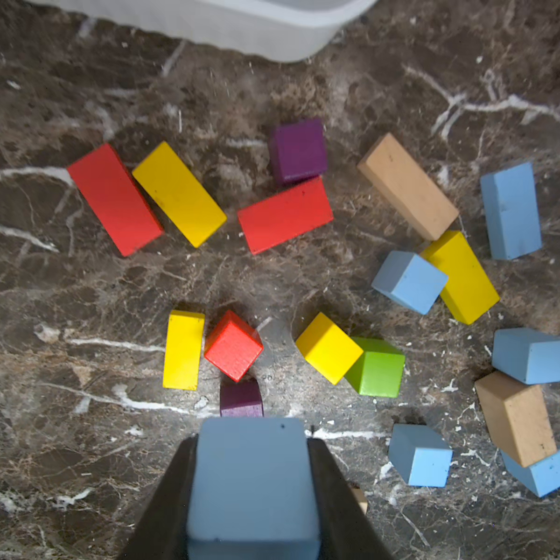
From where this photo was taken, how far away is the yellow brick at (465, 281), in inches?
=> 9.0 inches
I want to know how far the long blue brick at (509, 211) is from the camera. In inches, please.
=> 8.8 inches
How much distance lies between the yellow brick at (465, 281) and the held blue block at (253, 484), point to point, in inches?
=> 8.8 inches
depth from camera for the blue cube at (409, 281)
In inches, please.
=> 8.2 inches
